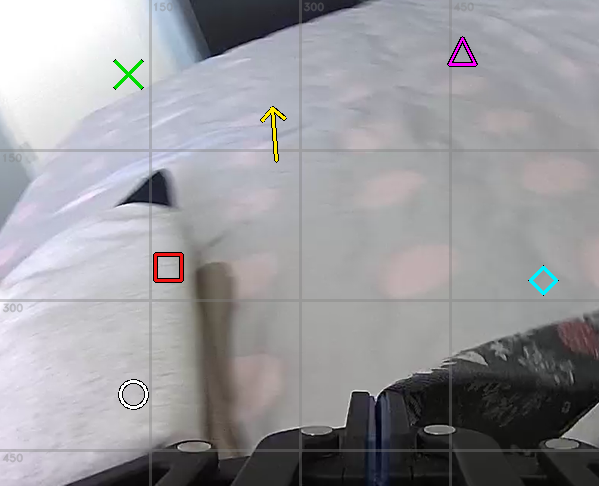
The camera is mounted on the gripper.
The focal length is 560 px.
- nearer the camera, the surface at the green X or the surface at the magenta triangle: the surface at the magenta triangle
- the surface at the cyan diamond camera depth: 41.2 centimeters
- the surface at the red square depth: 44.4 centimeters
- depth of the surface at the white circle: 33.9 centimeters
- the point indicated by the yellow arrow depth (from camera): 92.6 centimeters
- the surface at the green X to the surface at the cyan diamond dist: 222.7 centimeters
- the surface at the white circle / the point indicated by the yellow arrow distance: 67.1 centimeters
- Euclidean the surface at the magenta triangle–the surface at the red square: 65.4 centimeters
